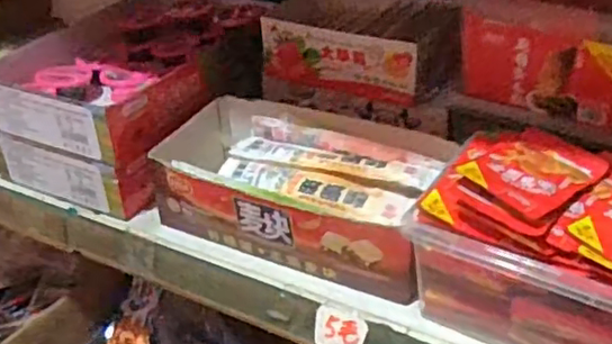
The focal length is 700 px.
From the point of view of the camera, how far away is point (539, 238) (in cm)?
45.3

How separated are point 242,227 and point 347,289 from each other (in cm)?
10.5

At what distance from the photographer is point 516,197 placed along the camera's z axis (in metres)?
0.465

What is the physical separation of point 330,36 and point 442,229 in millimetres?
281

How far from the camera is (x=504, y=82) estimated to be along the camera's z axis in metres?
0.615

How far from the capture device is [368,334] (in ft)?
1.739

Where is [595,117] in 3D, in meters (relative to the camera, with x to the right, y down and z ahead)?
(0.240, -0.045, 0.576)

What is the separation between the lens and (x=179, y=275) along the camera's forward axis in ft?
2.032

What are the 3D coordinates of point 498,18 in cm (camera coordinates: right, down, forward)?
(16.3, -12.9, 58.8)

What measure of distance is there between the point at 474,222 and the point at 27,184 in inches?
18.52

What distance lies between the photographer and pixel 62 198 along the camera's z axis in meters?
0.686

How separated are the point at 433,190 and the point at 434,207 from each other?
0.019 m

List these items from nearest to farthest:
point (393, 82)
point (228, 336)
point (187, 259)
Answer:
point (187, 259) → point (393, 82) → point (228, 336)

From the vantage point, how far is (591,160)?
0.526 m

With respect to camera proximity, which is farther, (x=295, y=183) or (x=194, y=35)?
(x=194, y=35)

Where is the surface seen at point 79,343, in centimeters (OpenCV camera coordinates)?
(-27.3, 20.7, 83.5)

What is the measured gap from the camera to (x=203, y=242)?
0.639 metres

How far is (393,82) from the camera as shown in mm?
685

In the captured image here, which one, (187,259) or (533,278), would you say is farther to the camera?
(187,259)

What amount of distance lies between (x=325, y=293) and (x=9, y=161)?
1.211 ft

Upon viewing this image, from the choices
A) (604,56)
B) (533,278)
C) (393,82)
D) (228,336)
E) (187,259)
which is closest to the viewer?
(533,278)

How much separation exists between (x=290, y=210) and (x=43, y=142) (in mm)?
266
